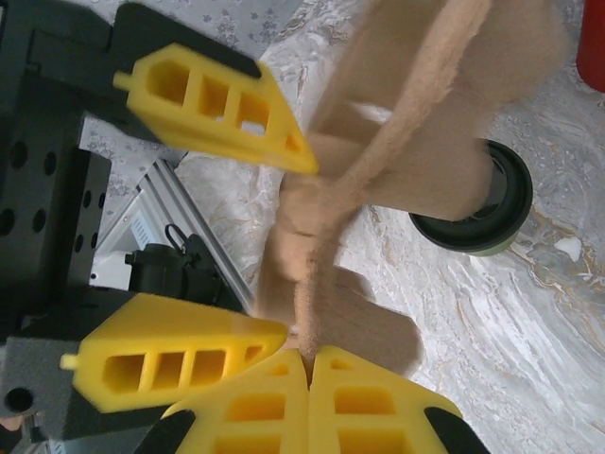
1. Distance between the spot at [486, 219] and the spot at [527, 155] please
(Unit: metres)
0.156
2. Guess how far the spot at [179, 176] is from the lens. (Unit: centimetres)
66.6
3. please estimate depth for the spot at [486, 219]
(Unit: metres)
0.258
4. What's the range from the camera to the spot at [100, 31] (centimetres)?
8.8
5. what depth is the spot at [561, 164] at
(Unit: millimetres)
346
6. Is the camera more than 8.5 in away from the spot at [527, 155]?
Yep
